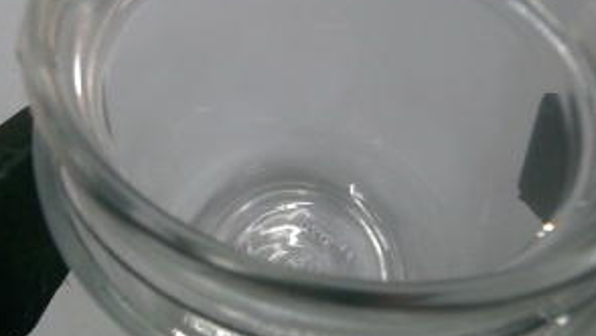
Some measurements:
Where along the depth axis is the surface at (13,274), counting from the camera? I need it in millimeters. Approx. 68 millimeters.
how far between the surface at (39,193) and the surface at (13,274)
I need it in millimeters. Approx. 13 millimeters.
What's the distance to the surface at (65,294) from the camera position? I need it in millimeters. Approx. 133 millimeters.
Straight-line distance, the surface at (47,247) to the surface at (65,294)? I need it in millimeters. Approx. 72 millimeters.
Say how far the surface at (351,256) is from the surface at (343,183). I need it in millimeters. Approx. 26 millimeters.
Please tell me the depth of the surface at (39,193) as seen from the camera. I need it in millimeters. Approx. 70 millimeters.
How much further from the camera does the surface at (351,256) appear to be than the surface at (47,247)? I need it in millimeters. Approx. 44 millimeters.
